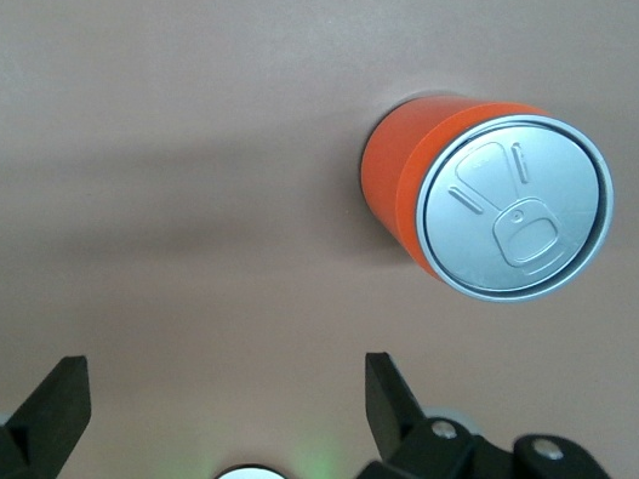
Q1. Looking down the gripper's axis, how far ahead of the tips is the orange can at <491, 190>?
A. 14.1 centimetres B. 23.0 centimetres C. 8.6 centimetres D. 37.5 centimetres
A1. B.

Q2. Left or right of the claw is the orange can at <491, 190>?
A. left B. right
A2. B.

